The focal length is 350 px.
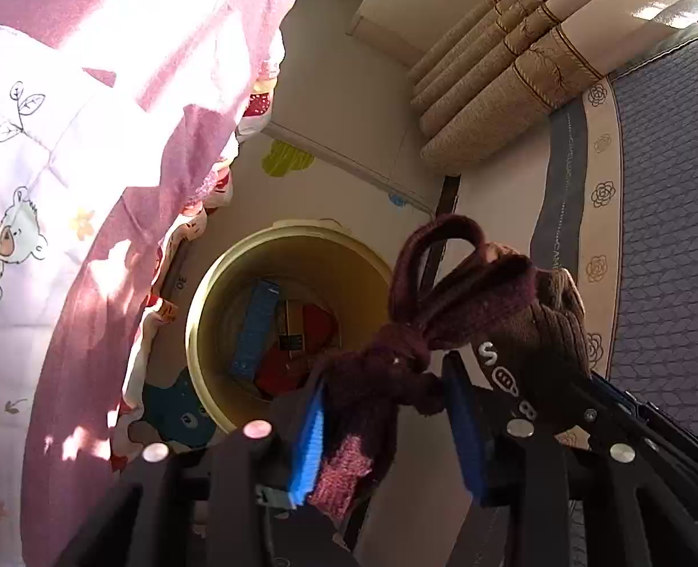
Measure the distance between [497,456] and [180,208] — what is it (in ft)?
1.079

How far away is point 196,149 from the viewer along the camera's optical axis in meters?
0.273

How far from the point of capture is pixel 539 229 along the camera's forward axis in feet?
1.369

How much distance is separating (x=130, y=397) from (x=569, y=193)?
2.165 feet

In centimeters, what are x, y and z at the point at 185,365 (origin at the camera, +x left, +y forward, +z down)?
(30.5, 58.7, 14.9)

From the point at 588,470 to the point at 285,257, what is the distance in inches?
19.21

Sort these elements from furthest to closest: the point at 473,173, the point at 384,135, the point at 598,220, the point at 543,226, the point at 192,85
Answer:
the point at 384,135 > the point at 473,173 > the point at 543,226 > the point at 598,220 > the point at 192,85

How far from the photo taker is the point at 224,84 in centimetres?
24.0

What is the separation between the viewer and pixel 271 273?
610 millimetres

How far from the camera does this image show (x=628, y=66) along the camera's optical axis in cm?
30.7

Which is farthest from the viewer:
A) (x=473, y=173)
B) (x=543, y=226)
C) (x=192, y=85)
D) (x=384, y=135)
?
(x=384, y=135)

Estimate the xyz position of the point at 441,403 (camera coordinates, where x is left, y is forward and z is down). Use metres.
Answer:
(-0.028, 0.100, 0.037)

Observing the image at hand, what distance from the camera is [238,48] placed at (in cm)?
22.6

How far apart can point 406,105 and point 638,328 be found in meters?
0.788

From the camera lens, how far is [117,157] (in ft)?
0.457

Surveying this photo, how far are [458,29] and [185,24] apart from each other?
0.641m

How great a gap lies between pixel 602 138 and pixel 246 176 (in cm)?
63.4

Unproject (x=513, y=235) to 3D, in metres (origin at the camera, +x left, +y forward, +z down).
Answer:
(-0.261, 0.511, -0.076)

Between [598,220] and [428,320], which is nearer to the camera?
[428,320]

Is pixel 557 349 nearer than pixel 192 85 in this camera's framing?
Yes

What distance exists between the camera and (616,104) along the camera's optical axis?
1.102 feet

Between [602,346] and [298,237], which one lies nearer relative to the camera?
[602,346]

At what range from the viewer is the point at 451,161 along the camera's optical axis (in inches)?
27.83
